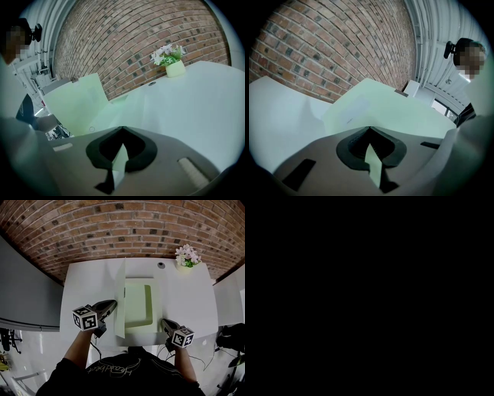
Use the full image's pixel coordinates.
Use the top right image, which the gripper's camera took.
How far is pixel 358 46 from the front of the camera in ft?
1.078

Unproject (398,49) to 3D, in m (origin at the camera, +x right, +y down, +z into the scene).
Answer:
(0.382, -0.648, 0.590)

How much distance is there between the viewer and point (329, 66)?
287mm

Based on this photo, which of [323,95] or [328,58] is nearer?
[328,58]

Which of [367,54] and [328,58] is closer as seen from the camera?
[328,58]

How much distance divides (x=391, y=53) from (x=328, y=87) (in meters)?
0.725

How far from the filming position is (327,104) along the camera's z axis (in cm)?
34.1

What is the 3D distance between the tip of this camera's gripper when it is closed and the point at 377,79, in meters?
0.572

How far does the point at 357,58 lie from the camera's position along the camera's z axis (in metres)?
0.374

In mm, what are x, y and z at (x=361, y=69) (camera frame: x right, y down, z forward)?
(-77, -226, 441)

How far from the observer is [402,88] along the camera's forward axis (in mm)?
1415

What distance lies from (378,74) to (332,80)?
0.452 m

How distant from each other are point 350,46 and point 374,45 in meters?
0.214

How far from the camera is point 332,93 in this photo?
381mm

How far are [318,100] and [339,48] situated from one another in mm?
358

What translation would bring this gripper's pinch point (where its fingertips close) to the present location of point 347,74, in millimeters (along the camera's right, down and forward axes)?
(-173, -226, 281)

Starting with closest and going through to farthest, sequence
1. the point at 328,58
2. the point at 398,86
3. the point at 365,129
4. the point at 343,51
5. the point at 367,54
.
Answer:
1. the point at 365,129
2. the point at 328,58
3. the point at 343,51
4. the point at 367,54
5. the point at 398,86

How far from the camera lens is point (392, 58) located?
1.997 ft

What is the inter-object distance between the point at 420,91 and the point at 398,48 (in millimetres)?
2433

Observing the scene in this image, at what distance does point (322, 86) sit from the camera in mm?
314

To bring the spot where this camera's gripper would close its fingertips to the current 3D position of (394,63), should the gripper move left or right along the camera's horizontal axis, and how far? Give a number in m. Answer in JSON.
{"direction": "right", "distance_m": 0.321}

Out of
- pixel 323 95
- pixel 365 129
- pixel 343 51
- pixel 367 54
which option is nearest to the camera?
pixel 365 129

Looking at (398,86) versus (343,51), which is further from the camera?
(398,86)

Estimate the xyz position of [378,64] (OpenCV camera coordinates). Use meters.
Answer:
(0.082, -0.330, 0.526)

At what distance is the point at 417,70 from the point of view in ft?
5.073

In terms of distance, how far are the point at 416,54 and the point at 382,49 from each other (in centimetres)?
142.8
